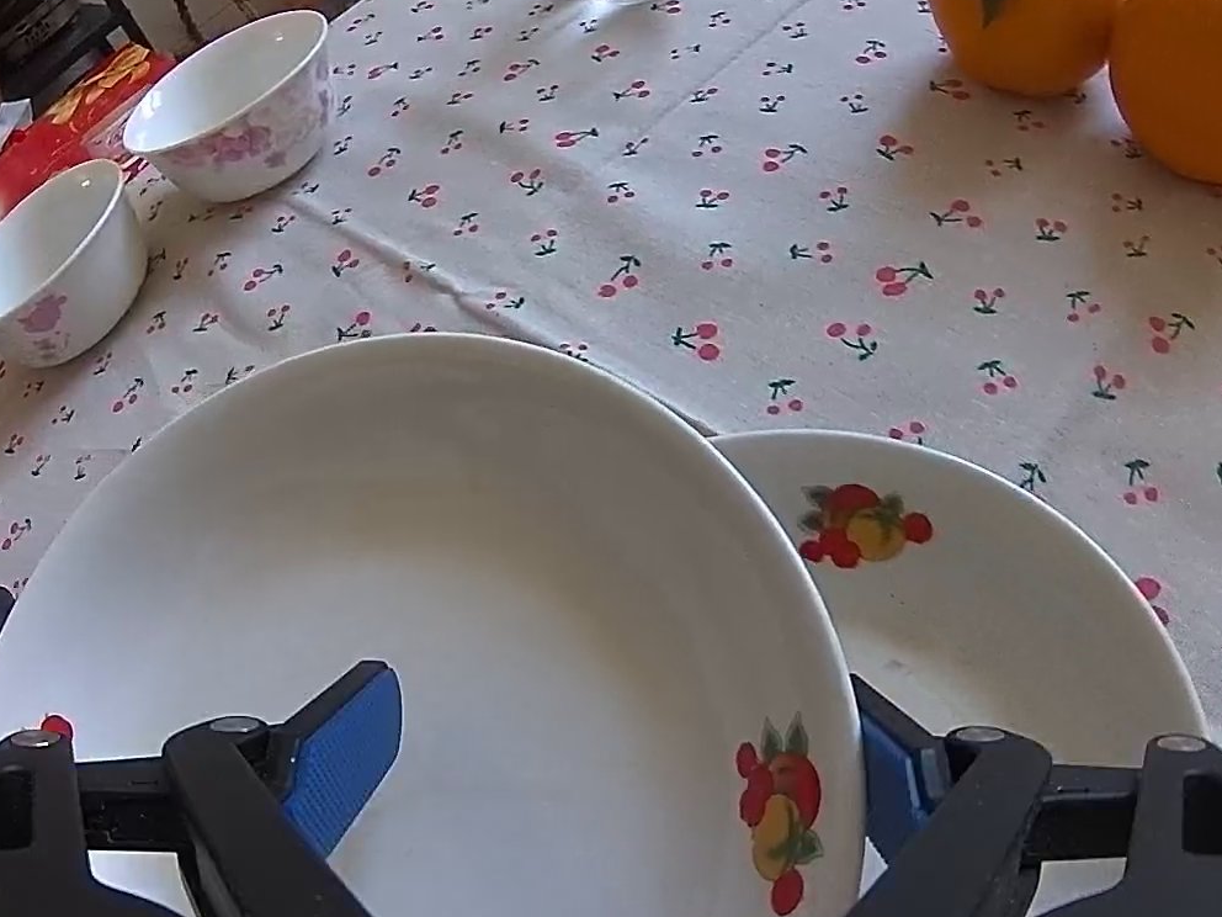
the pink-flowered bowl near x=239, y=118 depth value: 346 mm
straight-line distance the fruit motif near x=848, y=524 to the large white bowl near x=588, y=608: 76 mm
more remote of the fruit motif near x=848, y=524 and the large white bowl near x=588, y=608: the fruit motif
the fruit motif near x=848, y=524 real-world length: 30 mm
